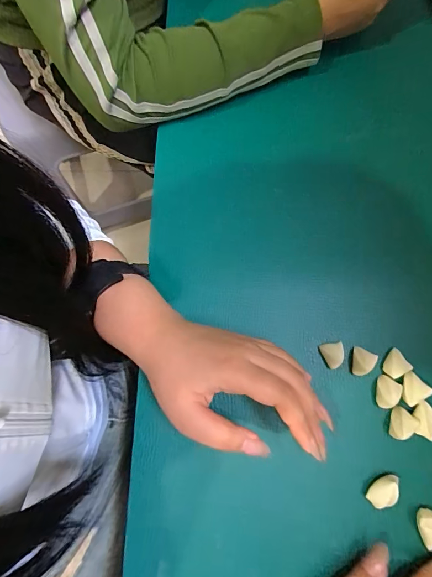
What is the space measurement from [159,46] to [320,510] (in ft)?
1.479

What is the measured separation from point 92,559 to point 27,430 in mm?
255

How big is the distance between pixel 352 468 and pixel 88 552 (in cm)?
29.5

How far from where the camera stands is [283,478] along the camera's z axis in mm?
311

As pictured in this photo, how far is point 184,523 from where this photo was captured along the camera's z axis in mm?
311

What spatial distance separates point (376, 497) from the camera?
292 millimetres

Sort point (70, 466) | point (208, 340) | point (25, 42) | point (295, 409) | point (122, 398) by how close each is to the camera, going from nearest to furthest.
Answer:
point (295, 409) < point (208, 340) < point (70, 466) < point (122, 398) < point (25, 42)

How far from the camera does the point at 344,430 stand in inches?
12.39

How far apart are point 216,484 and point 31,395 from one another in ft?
0.550

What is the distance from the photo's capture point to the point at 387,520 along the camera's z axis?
11.66 inches

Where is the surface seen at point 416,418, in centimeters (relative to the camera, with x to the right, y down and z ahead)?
(17.5, 10.9, 29.9)

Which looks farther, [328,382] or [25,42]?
[25,42]

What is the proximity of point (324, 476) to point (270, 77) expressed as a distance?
0.409 meters

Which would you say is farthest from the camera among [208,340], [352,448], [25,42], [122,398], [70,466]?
[25,42]

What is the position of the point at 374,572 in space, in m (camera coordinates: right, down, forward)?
(0.117, 0.202, 0.272)

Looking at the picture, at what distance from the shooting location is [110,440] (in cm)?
41.1

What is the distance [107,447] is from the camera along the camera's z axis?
40.6 centimetres

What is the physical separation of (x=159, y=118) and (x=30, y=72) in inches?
11.98

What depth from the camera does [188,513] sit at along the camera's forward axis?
312 millimetres

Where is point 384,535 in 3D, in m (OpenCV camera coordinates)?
(0.137, 0.193, 0.294)

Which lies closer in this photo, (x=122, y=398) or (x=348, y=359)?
(x=348, y=359)

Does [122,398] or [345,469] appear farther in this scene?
[122,398]

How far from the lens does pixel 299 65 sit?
1.178ft
